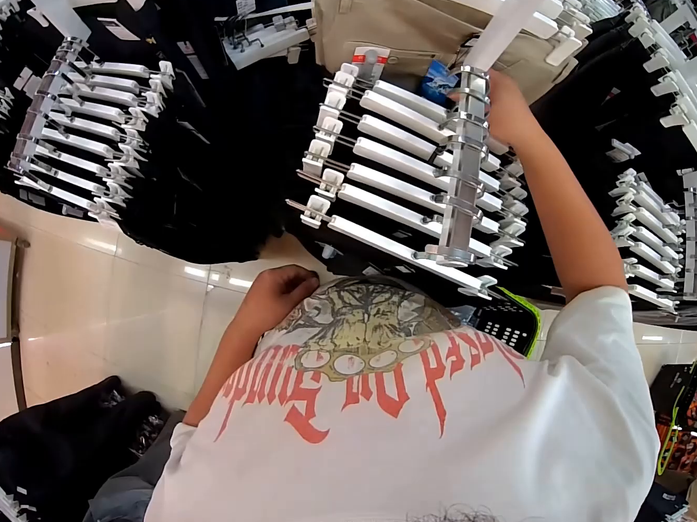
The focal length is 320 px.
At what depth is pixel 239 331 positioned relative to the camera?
40.6 centimetres

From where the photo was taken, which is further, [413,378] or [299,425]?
[413,378]

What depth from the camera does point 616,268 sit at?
293mm

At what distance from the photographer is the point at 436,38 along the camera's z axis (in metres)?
0.306

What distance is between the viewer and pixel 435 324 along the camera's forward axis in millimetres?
370

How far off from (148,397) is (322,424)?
1722 millimetres

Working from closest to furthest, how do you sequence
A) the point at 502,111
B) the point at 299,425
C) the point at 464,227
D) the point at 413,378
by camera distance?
the point at 299,425 < the point at 413,378 < the point at 464,227 < the point at 502,111

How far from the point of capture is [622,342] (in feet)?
0.718

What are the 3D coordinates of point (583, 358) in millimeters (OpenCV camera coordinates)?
(201, 89, 211)

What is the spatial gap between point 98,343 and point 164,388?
644 millimetres

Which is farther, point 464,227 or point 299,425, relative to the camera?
point 464,227

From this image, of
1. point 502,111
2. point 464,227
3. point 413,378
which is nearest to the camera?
point 413,378

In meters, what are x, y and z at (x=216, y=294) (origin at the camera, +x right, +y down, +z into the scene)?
(-0.634, 0.170, 1.441)

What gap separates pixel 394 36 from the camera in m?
0.315

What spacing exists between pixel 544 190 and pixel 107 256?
6.425ft

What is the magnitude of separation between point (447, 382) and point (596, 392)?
0.402 ft

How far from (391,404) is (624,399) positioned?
18.8 centimetres

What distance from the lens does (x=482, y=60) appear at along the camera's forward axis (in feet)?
0.823

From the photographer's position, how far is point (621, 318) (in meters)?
0.248

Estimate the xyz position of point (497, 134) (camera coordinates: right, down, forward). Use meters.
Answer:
(0.190, -0.159, 0.350)

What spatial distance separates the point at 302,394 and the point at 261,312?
203 millimetres

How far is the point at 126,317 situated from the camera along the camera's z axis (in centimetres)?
140.8
